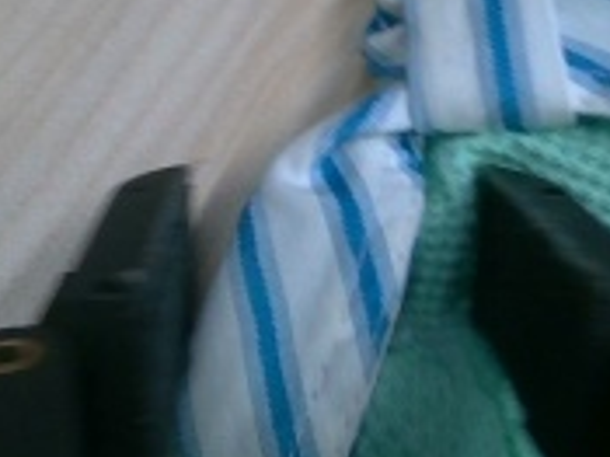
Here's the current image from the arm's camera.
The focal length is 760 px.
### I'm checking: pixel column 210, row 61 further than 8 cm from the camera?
Yes

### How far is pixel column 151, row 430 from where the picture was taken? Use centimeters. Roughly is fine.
Along the camera's viewing axis, pixel column 151, row 430 is 7 cm out.

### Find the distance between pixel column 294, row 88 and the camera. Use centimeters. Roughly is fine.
The range from the camera to pixel column 294, row 88 is 12 cm.

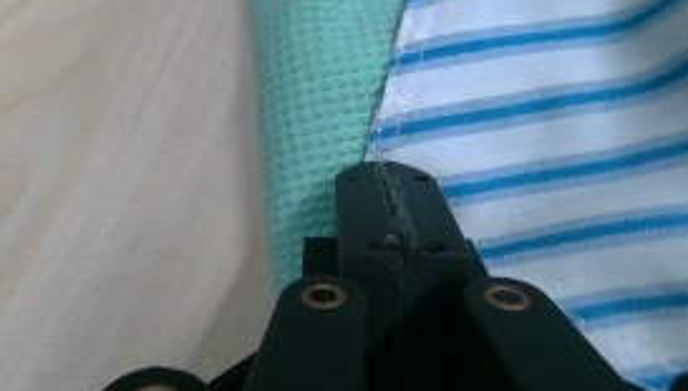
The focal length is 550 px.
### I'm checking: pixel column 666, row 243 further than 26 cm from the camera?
No

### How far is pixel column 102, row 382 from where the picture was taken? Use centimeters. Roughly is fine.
Along the camera's viewing axis, pixel column 102, row 382 is 10 cm out.

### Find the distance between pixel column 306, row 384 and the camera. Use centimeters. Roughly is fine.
The range from the camera to pixel column 306, row 384 is 6 cm.

